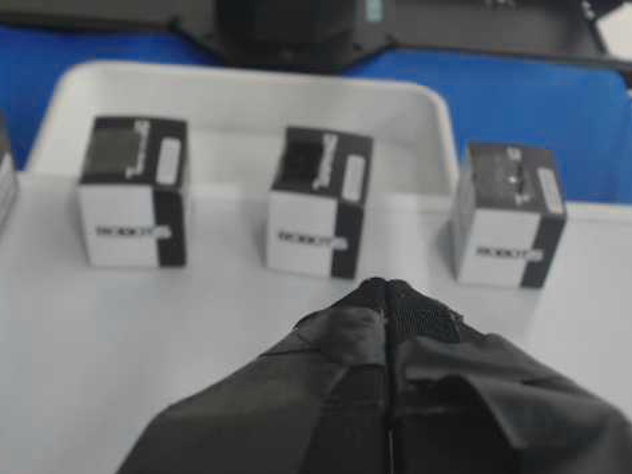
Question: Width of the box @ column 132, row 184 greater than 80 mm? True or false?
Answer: False

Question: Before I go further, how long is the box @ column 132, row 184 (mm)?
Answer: ~76 mm

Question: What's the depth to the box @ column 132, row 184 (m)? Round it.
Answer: ~0.40 m

